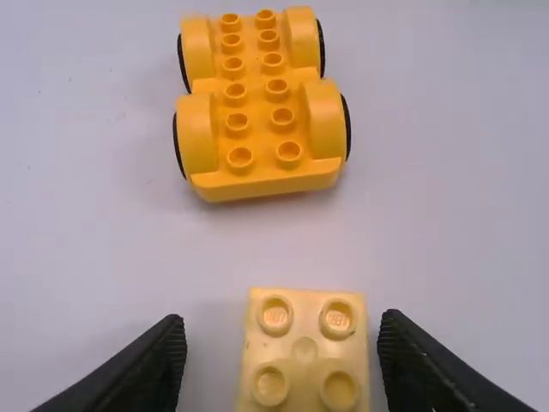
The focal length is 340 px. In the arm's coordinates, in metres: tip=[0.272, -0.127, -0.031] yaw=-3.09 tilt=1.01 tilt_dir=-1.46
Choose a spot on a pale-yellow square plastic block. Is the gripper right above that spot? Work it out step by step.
Pale-yellow square plastic block: at (304, 365)
Spot straight below the gripper: (283, 330)
Offset right in the picture ≈ 0.005 m
Offset up in the picture ≈ -0.010 m
Picture right, in the arm's axes = (cos(yaw), sin(yaw)) = (cos(-3.09), sin(-3.09)) = (-0.999, -0.052)
Picture up, in the arm's axes = (-sin(yaw), cos(yaw)) = (0.052, -0.999)
Move = offset right × picture right + offset up × picture up = 0.005 × (-0.999, -0.052) + (-0.010) × (0.052, -0.999) = (-0.006, 0.010) m
New position = tip + move = (0.272, -0.127) + (-0.006, 0.010) = (0.266, -0.117) m
Length of the move = √((-0.006)² + 0.010²) = 0.012 m
Lined up (within 0.02 m)? 0.012 < 0.02, so yes
